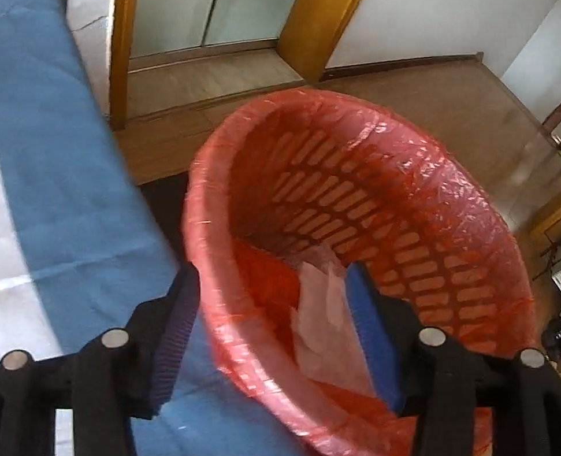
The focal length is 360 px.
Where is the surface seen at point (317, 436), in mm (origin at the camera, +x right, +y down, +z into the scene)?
(15, 87, 129)

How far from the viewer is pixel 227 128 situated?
0.200m

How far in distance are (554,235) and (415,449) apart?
2040mm

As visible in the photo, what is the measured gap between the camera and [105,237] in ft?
0.488

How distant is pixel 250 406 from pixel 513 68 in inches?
215.85

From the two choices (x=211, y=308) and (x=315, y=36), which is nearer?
(x=211, y=308)

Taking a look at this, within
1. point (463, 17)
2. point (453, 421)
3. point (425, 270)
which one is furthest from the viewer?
point (463, 17)

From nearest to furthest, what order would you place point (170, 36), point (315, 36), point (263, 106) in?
1. point (263, 106)
2. point (170, 36)
3. point (315, 36)

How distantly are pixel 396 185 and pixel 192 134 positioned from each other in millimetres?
1011

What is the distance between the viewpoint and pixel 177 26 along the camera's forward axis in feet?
3.979

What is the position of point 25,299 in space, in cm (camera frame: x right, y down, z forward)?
(-10.6, 3.4, 12.0)

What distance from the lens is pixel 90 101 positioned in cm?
18.4

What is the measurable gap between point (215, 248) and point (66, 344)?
78 millimetres

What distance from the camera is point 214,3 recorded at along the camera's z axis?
1.216m

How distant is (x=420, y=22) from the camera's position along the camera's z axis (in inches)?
68.93

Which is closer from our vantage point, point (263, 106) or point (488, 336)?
point (263, 106)

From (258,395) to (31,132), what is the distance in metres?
0.178

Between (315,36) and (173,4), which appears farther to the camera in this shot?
(315,36)

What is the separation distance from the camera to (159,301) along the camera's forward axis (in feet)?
0.309

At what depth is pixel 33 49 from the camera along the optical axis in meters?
0.187

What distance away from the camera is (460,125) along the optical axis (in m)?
2.027

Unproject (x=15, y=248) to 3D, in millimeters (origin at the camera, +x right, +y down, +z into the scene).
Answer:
(-119, 13, 127)

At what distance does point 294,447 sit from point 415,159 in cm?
27.2
